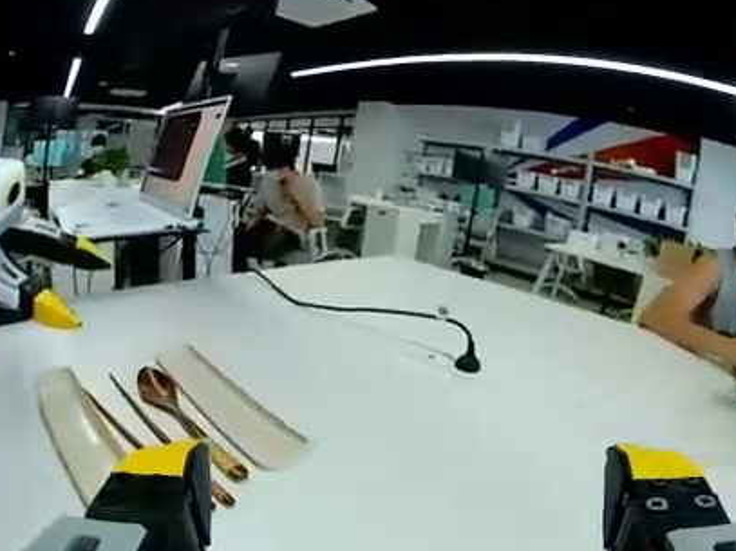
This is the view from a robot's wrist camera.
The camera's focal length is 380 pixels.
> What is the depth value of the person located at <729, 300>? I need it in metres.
About 0.712 m.
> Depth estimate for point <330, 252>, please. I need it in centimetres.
About 316.5 cm.
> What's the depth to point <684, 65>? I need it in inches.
About 89.4 in.
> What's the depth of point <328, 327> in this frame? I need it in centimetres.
About 59.9 cm.
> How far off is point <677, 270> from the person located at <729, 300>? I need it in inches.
About 70.8 in.
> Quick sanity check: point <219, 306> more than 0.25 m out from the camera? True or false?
True.
